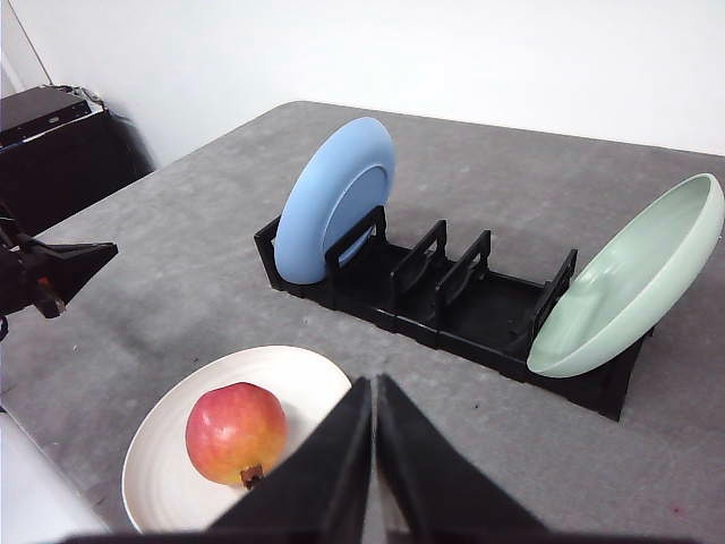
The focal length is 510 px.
### Checking: how far is the point at column 296, row 424 from my camera right now?
[A] 463 millimeters
[B] 218 millimeters
[A]

### Checking: how far is the point at column 537, row 152 from my camera right now?
[A] 785 millimeters
[B] 382 millimeters
[A]

### Checking: how far is the point at column 102, row 392 from my camera right now?
[A] 535 millimeters
[B] 1015 millimeters
[C] 282 millimeters
[D] 148 millimeters
[A]

### Checking: how far is the point at column 556, row 333 from my camera right now?
[A] 260 millimeters
[B] 457 millimeters
[B]

